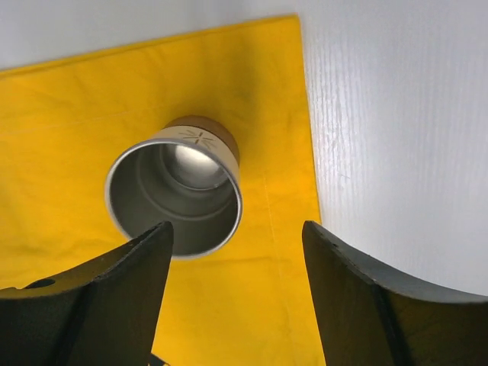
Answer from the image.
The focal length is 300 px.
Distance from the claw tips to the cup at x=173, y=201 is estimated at 8.9 centimeters.
